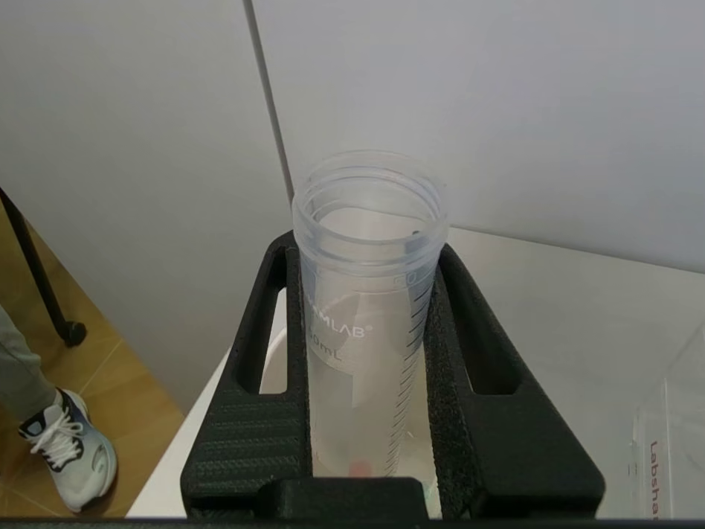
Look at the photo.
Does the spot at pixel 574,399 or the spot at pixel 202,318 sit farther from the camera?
the spot at pixel 202,318
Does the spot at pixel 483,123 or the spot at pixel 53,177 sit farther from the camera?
the spot at pixel 53,177
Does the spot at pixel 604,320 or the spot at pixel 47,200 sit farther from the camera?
the spot at pixel 47,200
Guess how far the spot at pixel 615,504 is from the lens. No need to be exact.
22 centimeters
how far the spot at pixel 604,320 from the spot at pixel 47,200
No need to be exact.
61 centimeters
